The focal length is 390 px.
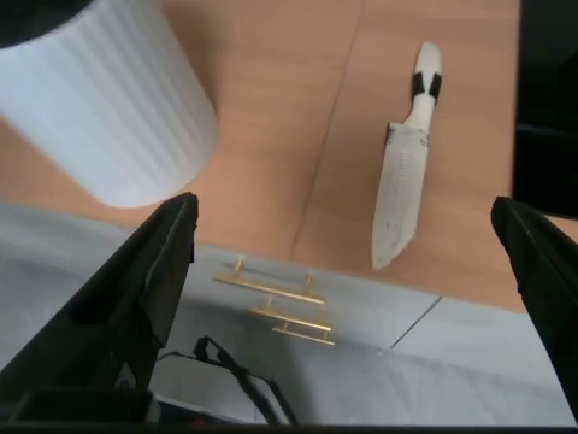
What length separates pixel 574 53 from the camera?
45.5 cm

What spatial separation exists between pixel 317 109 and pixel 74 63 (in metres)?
0.264

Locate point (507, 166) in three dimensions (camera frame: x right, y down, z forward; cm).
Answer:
(23.3, -5.4, 40.2)

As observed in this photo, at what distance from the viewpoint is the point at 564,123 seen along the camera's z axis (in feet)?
1.364

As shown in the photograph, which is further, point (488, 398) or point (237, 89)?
point (488, 398)

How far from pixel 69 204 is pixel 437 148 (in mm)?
403

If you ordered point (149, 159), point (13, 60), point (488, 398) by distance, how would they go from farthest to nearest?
point (488, 398), point (149, 159), point (13, 60)

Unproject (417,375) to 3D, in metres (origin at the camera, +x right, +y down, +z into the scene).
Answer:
(0.352, 0.434, 1.052)

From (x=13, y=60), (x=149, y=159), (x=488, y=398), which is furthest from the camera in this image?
(x=488, y=398)

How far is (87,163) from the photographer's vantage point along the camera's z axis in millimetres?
343

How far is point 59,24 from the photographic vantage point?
25.4 cm

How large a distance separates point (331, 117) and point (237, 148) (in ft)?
0.374

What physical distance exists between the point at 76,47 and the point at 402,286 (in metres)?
0.314

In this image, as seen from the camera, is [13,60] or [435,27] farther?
[435,27]

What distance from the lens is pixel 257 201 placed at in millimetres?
417

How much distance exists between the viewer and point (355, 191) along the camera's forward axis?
410mm

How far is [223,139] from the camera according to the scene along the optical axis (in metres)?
0.456

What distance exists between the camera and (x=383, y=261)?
36.2 cm

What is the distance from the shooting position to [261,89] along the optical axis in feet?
1.583

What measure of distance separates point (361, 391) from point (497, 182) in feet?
2.744

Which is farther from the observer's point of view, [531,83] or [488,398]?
[488,398]

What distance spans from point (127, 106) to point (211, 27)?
28.8 centimetres

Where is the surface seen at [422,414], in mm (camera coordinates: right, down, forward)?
(354, 524, 1019)
